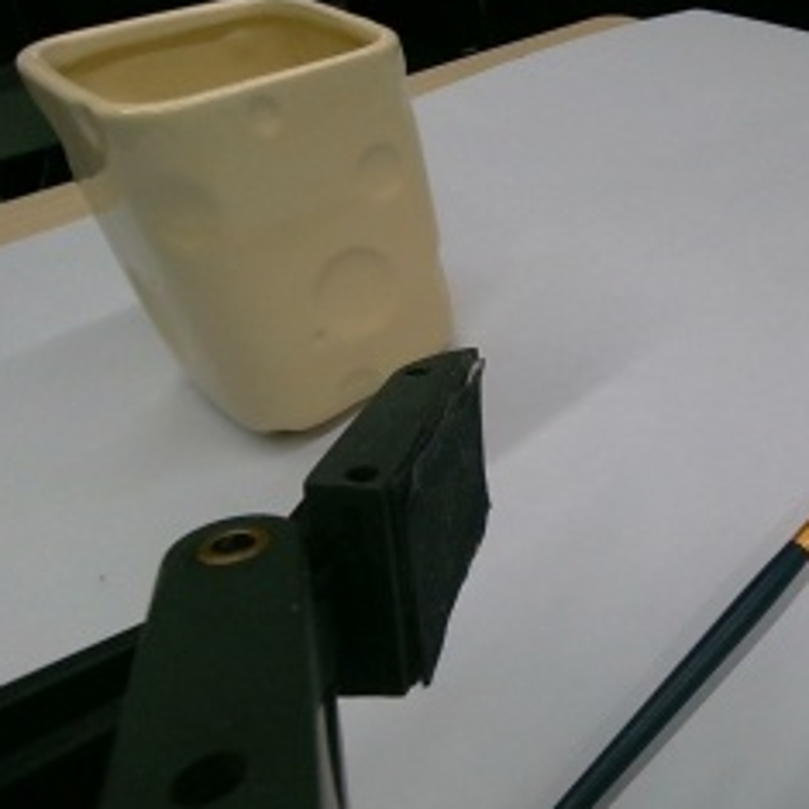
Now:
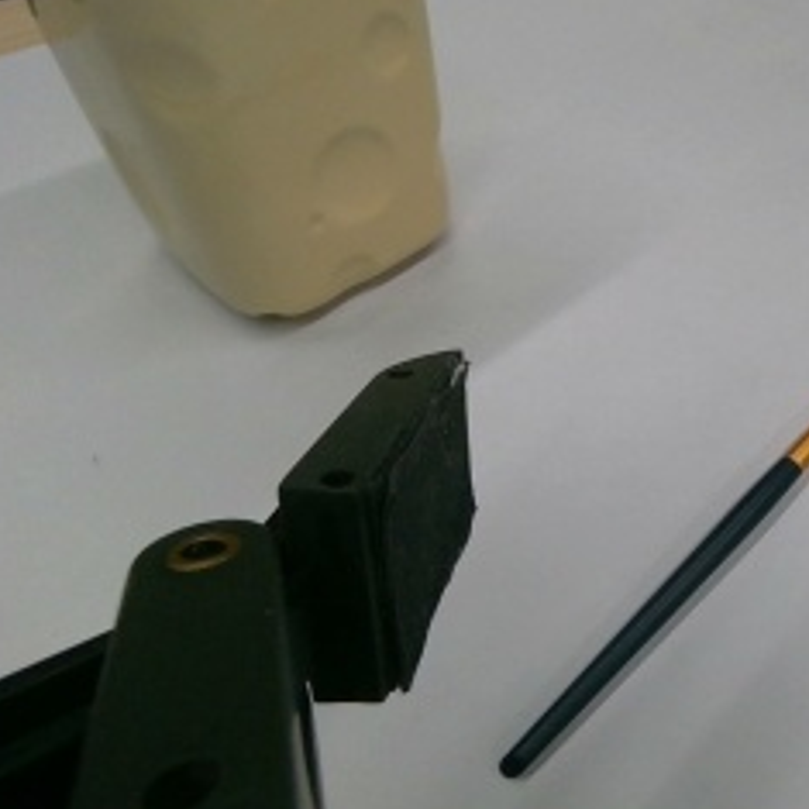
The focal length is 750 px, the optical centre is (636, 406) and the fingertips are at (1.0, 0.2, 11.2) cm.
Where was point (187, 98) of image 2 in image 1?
[196, 226]
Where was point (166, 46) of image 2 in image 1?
[179, 184]
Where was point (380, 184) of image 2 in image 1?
[380, 300]
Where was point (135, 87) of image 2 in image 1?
[150, 222]
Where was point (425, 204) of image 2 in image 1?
[427, 319]
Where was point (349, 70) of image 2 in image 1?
[345, 196]
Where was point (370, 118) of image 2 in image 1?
[367, 239]
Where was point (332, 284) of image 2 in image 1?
[339, 397]
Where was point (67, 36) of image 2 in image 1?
[109, 207]
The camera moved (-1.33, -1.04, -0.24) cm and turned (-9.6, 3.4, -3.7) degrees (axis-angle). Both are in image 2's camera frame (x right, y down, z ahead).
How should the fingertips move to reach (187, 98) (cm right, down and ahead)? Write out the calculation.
Match in image 1: (196, 226)
Lens distortion: small
With the camera's turn undone = (196, 226) rotated by (9.6, -3.4, 3.7) degrees = (122, 43)
Disparity in x = 122 - 187 = -65 px
Pixels from centre = 122 - 636 = -514 px
Depth = (focal length * move right - pixels from centre * move ahead) / disparity = (750 * (-1.33) - (-514) * (-0.24)) / (-65) = (-997.5 - 123.36) / (-65) = -1120.86 / (-65) = 17.2 cm
Right of the camera ≈ -10.4 cm
Down from the camera ≈ -7.2 cm
Offset = (right, down, depth) - fingertips = (-10.4, -7.2, 17.2) - (1.0, 0.2, 11.2) = (-11.4, -7.4, 6.0) cm
Between the fingers? no
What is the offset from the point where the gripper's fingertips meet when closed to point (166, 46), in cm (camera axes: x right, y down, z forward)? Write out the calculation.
Match in image 1: (179, 184)
Lens distortion: small
With the camera's turn undone = (179, 184) rotated by (9.6, -3.4, 3.7) degrees = (100, -9)
Disparity in x = 100 - 166 = -66 px
Pixels from centre = 100 - 636 = -536 px
Depth = (focal length * move right - pixels from centre * move ahead) / disparity = (750 * (-1.33) - (-536) * (-0.24)) / (-66) = (-997.5 - 128.64) / (-66) = -1126.14 / (-66) = 17.1 cm
Right of the camera = (x - centre x) * depth / focal length = (166 - 636) * 17.1 / 750 = -10.7 cm
Down from the camera = (y - centre y) * depth / focal length = (46 - 406) * 17.1 / 750 = -8.2 cm
Offset = (right, down, depth) - fingertips = (-10.7, -8.2, 17.1) - (1.0, 0.2, 11.2) = (-11.7, -8.4, 5.9) cm
Between the fingers? no
